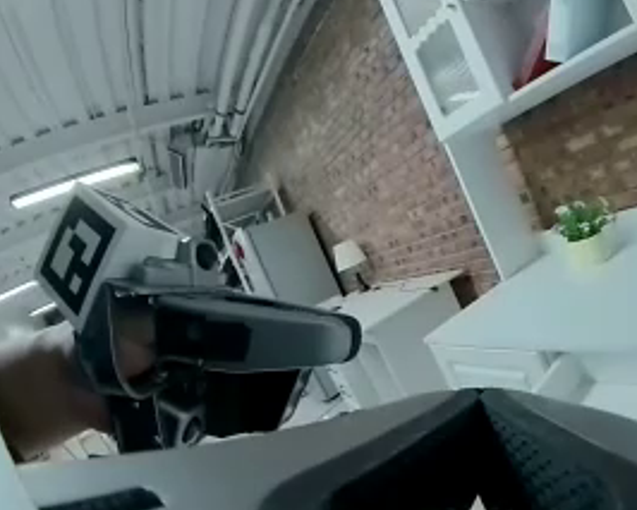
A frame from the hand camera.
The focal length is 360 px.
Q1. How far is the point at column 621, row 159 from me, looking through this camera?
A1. Around 31.5 in

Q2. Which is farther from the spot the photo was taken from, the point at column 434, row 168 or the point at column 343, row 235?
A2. The point at column 343, row 235

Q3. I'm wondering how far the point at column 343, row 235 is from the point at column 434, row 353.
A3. Around 73.8 in

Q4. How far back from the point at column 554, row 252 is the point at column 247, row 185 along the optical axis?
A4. Around 142.8 in

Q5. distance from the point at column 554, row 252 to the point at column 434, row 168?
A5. Around 30.3 in

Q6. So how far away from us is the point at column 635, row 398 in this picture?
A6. Around 17.3 in

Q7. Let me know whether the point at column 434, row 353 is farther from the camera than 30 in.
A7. Yes

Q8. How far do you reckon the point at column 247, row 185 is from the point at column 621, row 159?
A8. Around 169.1 in

